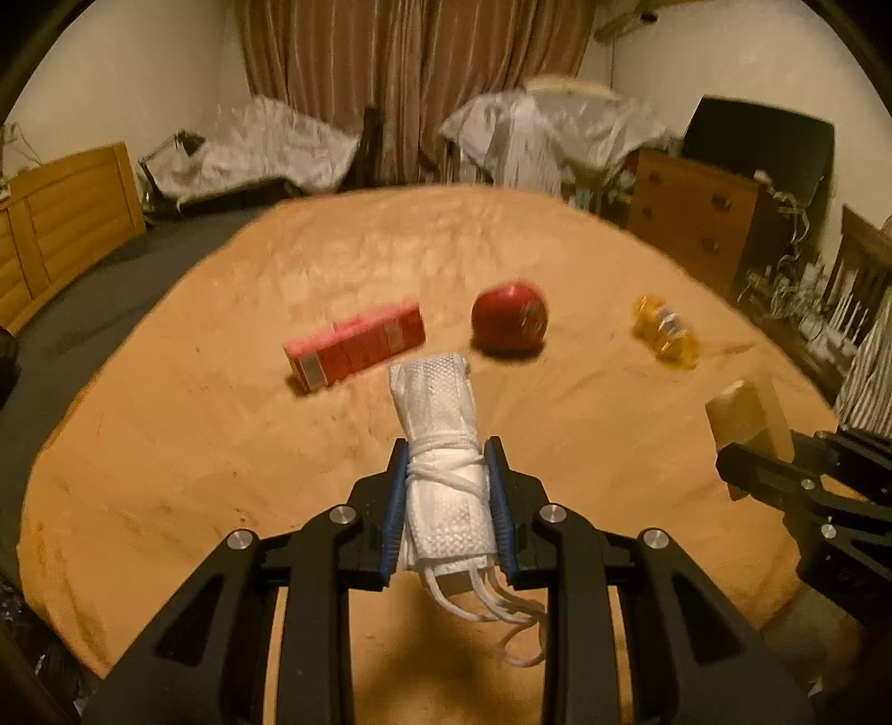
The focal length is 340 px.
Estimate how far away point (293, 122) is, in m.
1.61
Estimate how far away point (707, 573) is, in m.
0.15
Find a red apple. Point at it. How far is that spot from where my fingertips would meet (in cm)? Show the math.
Where the fingertips would meet: pixel (449, 458), depth ≈ 13.1 cm
Red apple: pixel (510, 318), depth ≈ 30.3 cm
Forward = object depth - fingertip depth = 30.3 - 13.1 = 17.2 cm
Right of the fingertips ≈ 5.5 cm
Down from the fingertips ≈ -8.1 cm
Straight-line distance = √(forward² + right² + down²) = √(17.2² + 5.5² + (-8.1)²) = 19.8 cm
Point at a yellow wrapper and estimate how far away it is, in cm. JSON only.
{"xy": [666, 334], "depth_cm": 32.0}
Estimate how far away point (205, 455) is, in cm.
22.4
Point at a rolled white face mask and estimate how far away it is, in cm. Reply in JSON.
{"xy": [440, 440], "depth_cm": 9.8}
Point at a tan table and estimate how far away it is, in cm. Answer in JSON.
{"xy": [167, 473], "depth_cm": 20.3}
